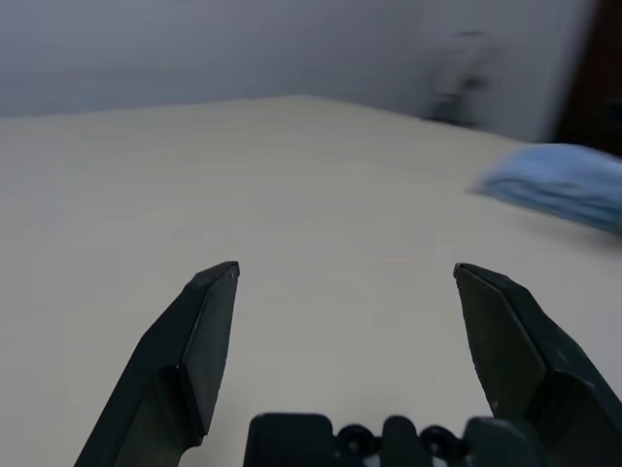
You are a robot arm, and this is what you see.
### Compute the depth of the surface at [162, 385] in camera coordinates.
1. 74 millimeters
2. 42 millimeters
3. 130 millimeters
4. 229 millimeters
1.

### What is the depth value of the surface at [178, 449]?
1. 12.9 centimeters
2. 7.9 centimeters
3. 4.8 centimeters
2.

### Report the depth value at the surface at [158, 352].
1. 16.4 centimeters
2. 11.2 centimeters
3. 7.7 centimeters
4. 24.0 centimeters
3.

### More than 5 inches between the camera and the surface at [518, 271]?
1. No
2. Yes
2.

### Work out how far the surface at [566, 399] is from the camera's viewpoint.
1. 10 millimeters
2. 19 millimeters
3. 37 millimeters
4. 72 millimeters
4.

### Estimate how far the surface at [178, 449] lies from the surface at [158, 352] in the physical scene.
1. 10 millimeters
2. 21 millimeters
2.

